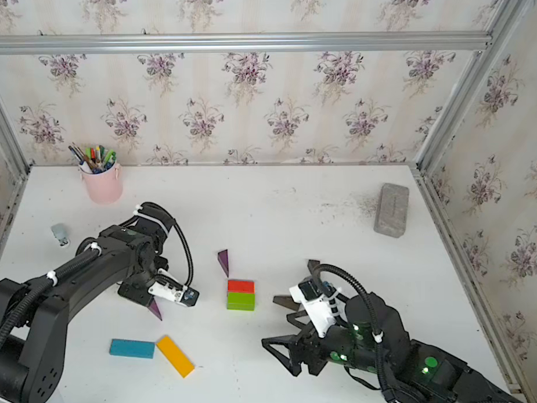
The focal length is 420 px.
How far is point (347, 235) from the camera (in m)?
1.082
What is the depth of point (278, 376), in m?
0.849
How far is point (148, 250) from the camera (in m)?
0.680
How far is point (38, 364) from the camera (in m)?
0.455
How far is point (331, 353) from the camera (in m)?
0.654
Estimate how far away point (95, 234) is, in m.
1.072
